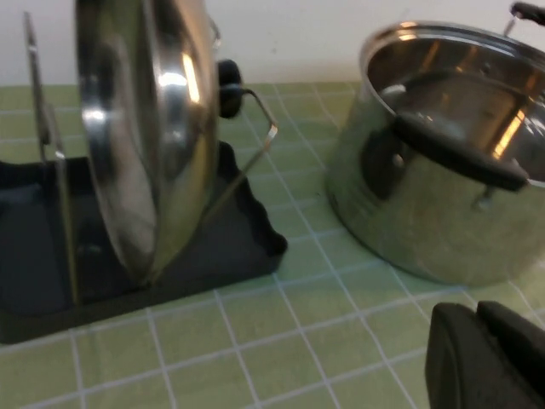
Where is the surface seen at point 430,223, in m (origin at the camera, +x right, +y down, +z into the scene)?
(0.125, 0.009, 0.400)

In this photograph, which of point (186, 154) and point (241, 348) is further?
point (241, 348)

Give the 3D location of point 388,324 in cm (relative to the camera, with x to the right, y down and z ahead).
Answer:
(9.5, 9.0, 41.0)

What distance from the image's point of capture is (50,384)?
1.061ft

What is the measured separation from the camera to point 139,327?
1.195 ft

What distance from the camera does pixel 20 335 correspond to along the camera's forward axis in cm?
33.7

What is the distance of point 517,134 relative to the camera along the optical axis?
0.506 meters

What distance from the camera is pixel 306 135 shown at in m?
0.590

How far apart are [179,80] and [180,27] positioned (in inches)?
0.90

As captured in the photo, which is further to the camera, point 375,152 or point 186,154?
point 375,152

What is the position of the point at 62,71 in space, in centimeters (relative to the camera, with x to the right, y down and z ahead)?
(-22.3, -15.2, 56.0)

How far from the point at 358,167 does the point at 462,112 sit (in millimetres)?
155

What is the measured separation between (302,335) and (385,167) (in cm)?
14.3

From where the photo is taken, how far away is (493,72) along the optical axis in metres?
0.499

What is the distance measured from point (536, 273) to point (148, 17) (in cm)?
42.7

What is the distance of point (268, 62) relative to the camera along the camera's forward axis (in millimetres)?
652

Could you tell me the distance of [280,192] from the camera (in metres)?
0.506

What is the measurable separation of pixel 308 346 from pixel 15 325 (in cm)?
19.8

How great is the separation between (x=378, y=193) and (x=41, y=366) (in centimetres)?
27.4

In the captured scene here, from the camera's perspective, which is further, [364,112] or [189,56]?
[364,112]

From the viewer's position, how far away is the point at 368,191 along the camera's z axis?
429 mm
